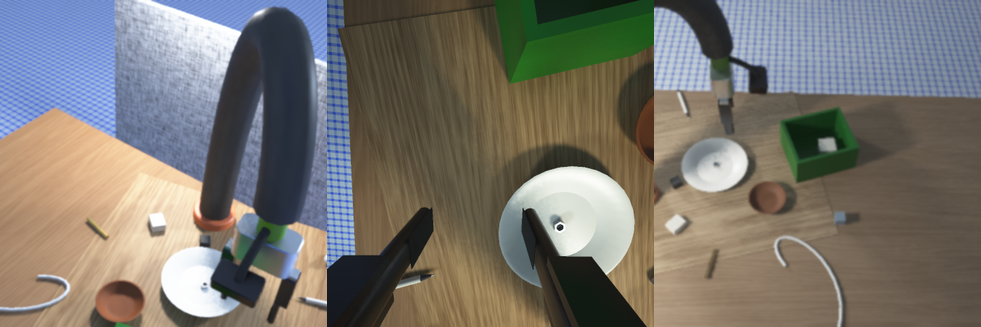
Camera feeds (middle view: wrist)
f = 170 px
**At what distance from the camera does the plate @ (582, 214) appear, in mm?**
204 millimetres

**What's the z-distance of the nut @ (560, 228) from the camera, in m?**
0.204 metres

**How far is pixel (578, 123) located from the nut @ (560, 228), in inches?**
4.9 inches

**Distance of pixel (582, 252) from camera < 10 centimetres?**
No

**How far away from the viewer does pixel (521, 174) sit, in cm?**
19.8 centimetres

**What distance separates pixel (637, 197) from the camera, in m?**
0.204 metres

